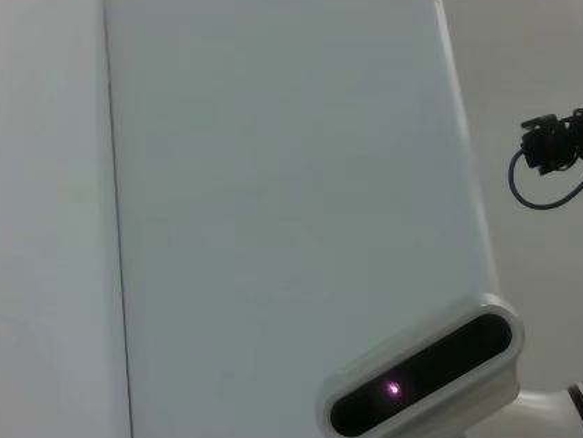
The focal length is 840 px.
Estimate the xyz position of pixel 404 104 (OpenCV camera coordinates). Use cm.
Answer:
(11.2, -11.3, 85.4)

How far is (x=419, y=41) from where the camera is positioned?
868 millimetres

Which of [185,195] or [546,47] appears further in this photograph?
[546,47]

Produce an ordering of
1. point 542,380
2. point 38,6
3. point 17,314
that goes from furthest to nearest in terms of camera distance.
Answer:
point 542,380 → point 38,6 → point 17,314

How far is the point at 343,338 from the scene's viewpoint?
81.3 cm

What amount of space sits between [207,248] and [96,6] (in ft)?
1.121

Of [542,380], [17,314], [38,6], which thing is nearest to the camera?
[17,314]

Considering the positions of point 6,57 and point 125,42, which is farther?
point 125,42

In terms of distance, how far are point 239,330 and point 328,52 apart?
0.306 meters

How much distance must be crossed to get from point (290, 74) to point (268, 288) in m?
0.233

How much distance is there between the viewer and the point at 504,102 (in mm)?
1903

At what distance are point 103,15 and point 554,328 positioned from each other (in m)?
1.103

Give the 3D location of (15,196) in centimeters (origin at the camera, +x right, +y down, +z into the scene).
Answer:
(-24.6, -2.0, 74.3)

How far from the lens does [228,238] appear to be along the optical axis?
2.903 ft

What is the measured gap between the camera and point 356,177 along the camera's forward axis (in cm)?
85.1

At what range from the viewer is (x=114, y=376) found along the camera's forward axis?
855 millimetres

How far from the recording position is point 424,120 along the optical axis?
842 millimetres

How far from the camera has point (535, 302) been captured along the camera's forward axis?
1.727m

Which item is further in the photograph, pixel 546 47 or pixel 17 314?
pixel 546 47

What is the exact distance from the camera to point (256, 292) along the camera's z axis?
0.857 m

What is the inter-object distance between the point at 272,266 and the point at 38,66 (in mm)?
310

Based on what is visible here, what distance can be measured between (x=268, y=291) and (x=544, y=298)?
1019 mm

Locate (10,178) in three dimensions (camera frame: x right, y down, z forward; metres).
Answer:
(-0.250, -0.036, 0.739)
